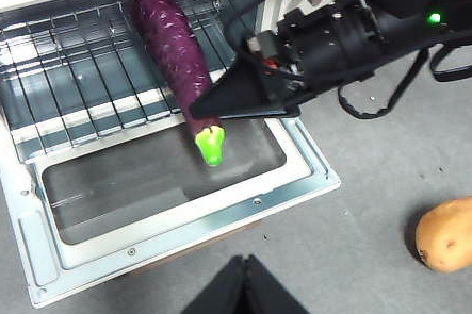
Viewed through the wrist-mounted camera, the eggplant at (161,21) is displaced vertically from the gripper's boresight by 1.8 inches up.
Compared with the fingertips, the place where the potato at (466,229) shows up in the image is higher.
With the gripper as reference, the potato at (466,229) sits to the right.
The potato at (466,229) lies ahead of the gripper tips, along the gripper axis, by 11.4 inches.
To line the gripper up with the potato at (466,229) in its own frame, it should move 7.9 inches right and 5.1 inches down.
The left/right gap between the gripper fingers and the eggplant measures 3.2 inches left.
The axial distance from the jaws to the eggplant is 15.6 inches.
